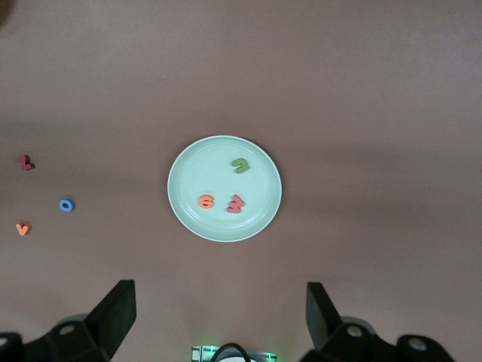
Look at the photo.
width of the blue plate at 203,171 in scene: 20 centimetres
